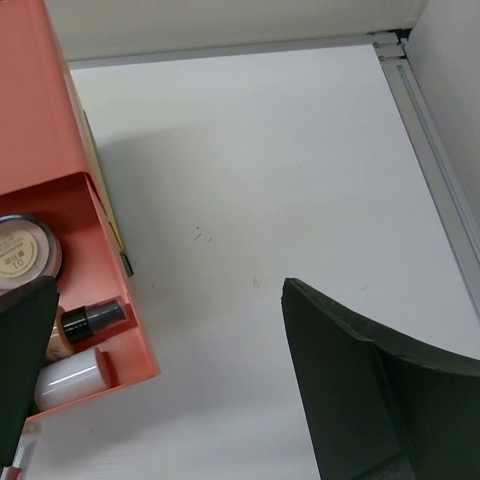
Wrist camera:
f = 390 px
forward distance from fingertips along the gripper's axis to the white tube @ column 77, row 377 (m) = 0.011
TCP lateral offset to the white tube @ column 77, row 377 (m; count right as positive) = -0.062
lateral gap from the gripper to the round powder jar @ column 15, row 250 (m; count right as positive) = -0.117
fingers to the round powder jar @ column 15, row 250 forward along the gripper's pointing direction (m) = 0.095
